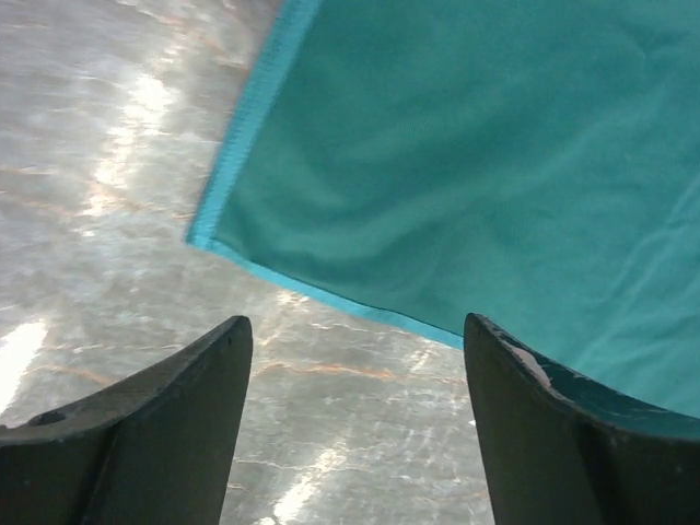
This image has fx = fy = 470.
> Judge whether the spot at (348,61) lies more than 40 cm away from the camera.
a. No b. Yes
a
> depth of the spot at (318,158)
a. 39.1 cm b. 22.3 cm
b
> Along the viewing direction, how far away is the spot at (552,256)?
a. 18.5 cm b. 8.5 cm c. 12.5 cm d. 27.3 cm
d
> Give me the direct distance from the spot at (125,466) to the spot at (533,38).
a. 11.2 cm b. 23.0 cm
b
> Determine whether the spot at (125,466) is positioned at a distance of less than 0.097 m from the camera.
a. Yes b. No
a
